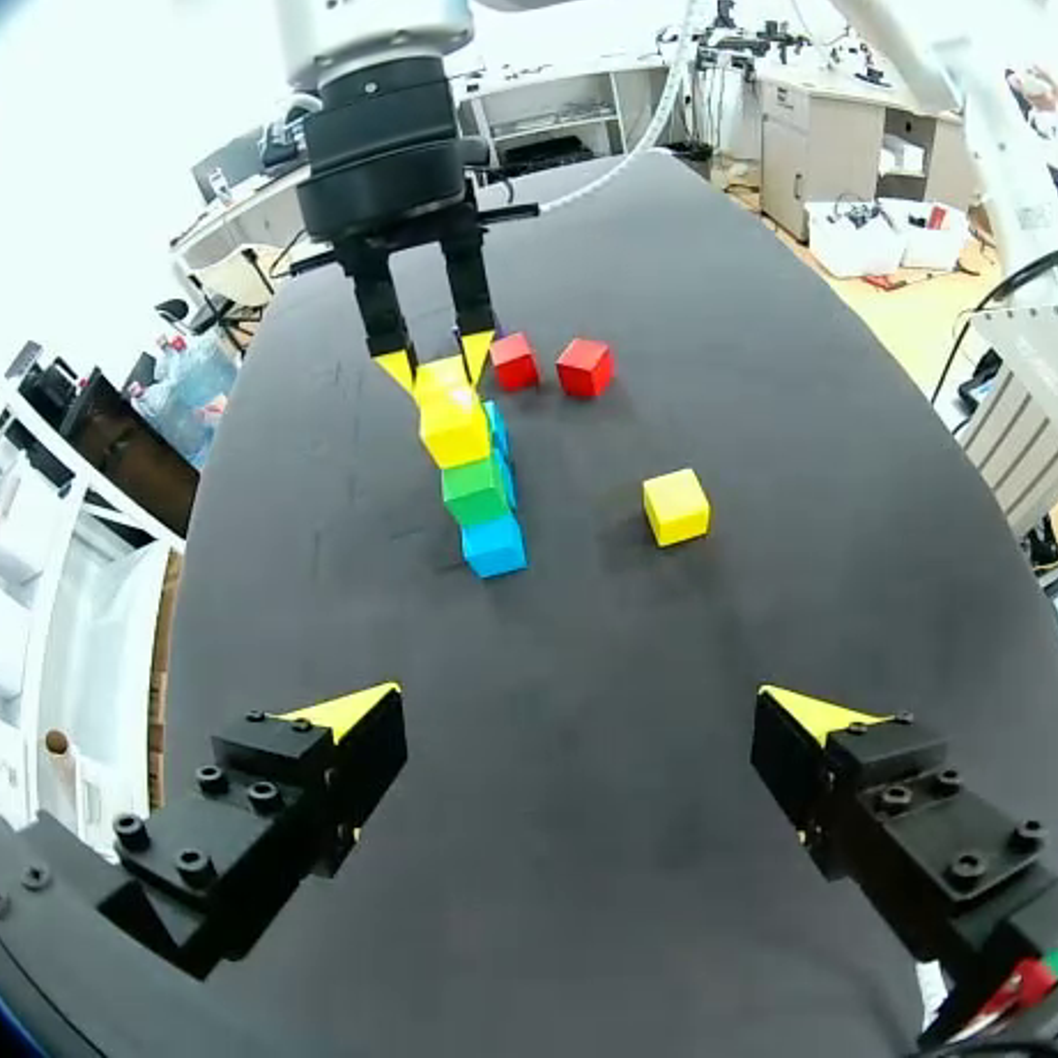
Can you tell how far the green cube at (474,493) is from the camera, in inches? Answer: The depth is 10.3 in.
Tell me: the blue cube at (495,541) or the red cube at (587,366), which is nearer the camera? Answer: Going with the blue cube.
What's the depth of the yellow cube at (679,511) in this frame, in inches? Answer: Approximately 10.6 in.
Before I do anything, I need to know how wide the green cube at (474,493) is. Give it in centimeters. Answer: About 3.5 cm.
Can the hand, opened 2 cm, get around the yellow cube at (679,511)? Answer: no
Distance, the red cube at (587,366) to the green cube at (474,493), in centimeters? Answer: It comes to 13.9 cm.
